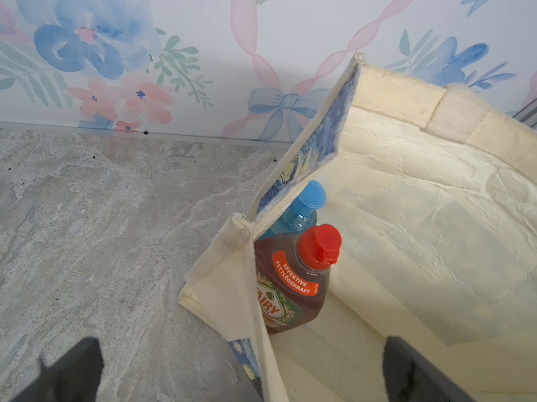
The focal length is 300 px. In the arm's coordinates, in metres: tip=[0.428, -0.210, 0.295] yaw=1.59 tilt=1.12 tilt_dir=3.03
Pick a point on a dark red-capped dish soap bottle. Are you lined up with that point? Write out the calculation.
Dark red-capped dish soap bottle: at (298, 278)
Where the gripper would land, going straight down: (176, 395)
Gap right in the image ≈ 0.075 m
Gap up in the image ≈ 0.068 m
Image right, in the arm's axes = (cos(yaw), sin(yaw)) = (cos(1.59), sin(1.59)) = (-0.019, 1.000)
Image up, in the arm's axes = (-sin(yaw), cos(yaw)) = (-1.000, -0.019)
Move = gap right × image right + gap up × image up = 0.075 × (-0.019, 1.000) + 0.068 × (-1.000, -0.019) = (-0.069, 0.074) m
Goal = tip + move = (0.428, -0.210) + (-0.069, 0.074) = (0.359, -0.136) m
Distance to move = √((-0.069)² + 0.074²) = 0.101 m
Lined up (within 0.02 m)? 0.101 ≥ 0.02, so no
